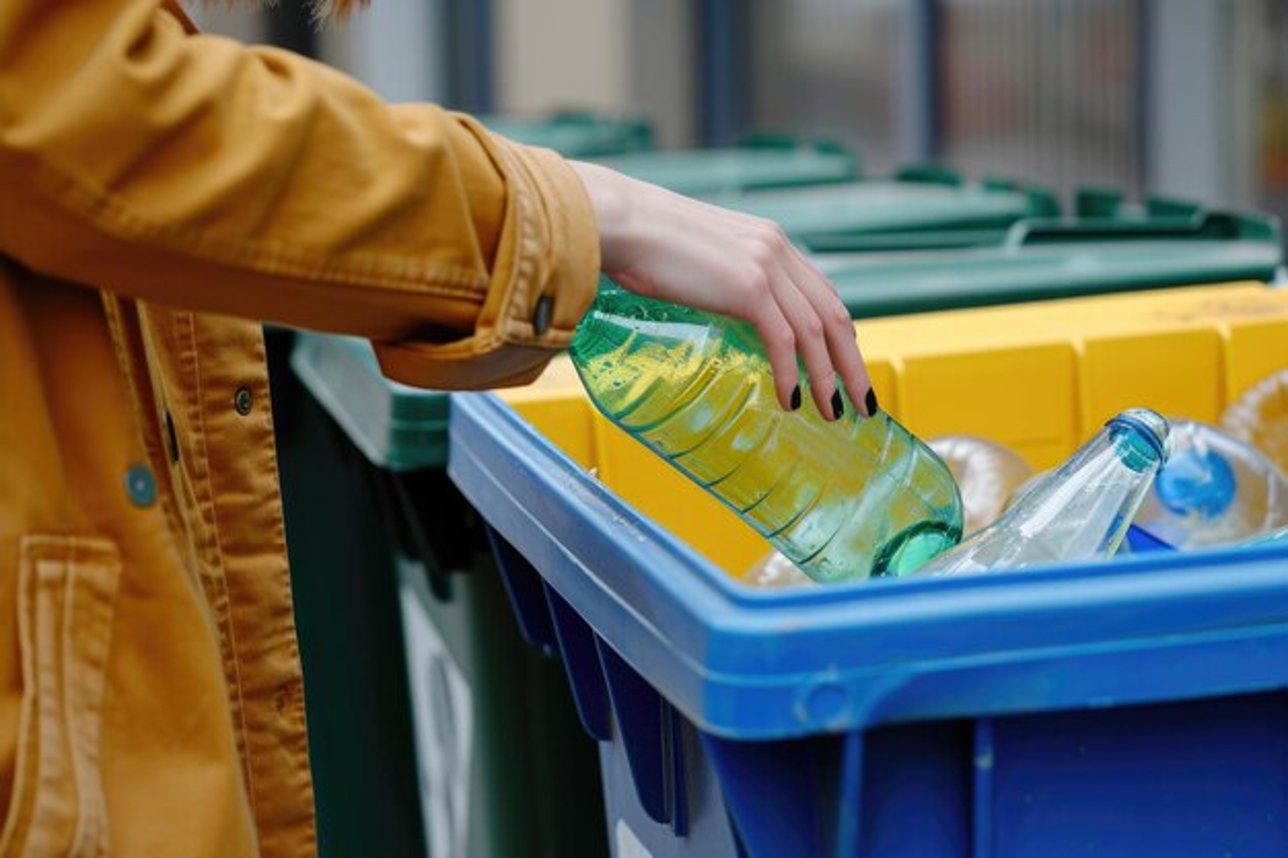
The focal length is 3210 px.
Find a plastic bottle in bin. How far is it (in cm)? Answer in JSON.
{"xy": [764, 445], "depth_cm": 190.5}
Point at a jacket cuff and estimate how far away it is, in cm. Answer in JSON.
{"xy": [517, 282], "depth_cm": 161.4}
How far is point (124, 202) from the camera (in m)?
1.54
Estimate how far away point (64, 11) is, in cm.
153.7
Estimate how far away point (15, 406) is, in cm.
159.1
